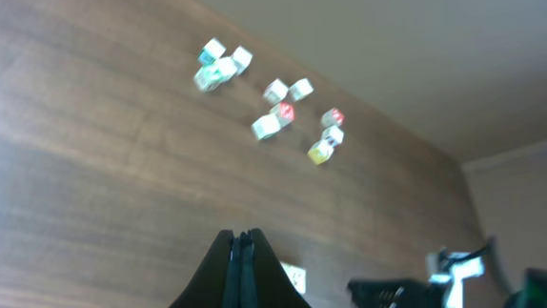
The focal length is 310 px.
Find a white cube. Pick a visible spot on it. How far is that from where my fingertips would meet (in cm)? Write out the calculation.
Where the fingertips would meet: at (239, 246), depth ≈ 9.5 cm
White cube: at (276, 90), depth ≈ 56.0 cm
Forward = object depth - fingertip depth = 56.0 - 9.5 = 46.5 cm
Right of the fingertips ≈ 6.3 cm
Down from the fingertips ≈ -11.9 cm
Straight-line distance = √(forward² + right² + down²) = √(46.5² + 6.3² + (-11.9)²) = 48.4 cm
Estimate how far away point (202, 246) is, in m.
0.390
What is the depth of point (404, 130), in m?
0.835
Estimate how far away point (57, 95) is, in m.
0.370
